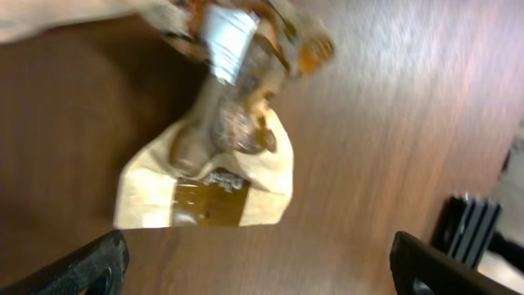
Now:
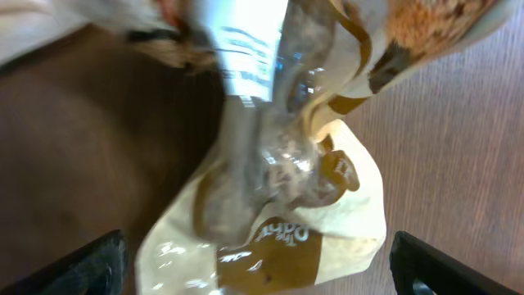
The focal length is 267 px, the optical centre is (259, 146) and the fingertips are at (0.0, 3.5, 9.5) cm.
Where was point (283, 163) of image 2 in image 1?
[232, 124]
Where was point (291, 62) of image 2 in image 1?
[248, 68]
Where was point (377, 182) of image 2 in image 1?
[290, 155]
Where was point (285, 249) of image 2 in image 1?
[223, 194]
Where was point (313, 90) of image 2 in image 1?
[256, 85]
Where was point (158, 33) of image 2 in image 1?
[182, 36]
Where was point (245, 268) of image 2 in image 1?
[193, 201]
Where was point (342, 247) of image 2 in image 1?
[261, 197]
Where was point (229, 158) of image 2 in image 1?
[200, 117]
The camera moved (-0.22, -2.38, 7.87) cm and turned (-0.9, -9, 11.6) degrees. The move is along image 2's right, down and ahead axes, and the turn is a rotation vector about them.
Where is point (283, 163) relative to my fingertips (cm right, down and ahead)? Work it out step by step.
In image 1: (232, 124)
Lens distortion: small
Without the rotation = (232, 124) rotated by (0.9, 9, -11.6) degrees = (269, 122)
Shift in y = 122 - 163 = -41 px
Pixels from centre = 122 - 146 = -24 px
Depth = (focal length * move down - pixels from centre * move ahead) / shift = (267 * (-2.38) - (-24) * 7.87) / (-41) = (-635.46 - (-188.88)) / (-41) = -446.58 / (-41) = 10.9 cm
Right of the camera = (x - centre x) * depth / focal length = (283 - 259) * 10.9 / 267 = 1.0 cm
Down from the camera = (y - centre y) * depth / focal length = (163 - 146) * 10.9 / 267 = 0.7 cm
Offset = (right, down, depth) - fingertips = (1.0, 0.7, 10.9) - (0.0, 3.5, 9.5) = (1.0, -2.8, 1.4) cm
Between the fingers? no
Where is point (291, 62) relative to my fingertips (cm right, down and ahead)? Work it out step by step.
In image 1: (248, 68)
Lens distortion: small, but the point shifts too little to triangulate reliably
Depth by eye ≈ 8.5 cm
Right of the camera = (x - centre x) * depth / focal length = (291 - 259) * 8.5 / 267 = 1.0 cm
Down from the camera = (y - centre y) * depth / focal length = (62 - 146) * 8.5 / 267 = -2.7 cm
Offset = (right, down, depth) - fingertips = (1.0, -2.7, 8.5) - (0.0, 3.5, 9.5) = (1.0, -6.2, -1.0) cm
Between the fingers? no
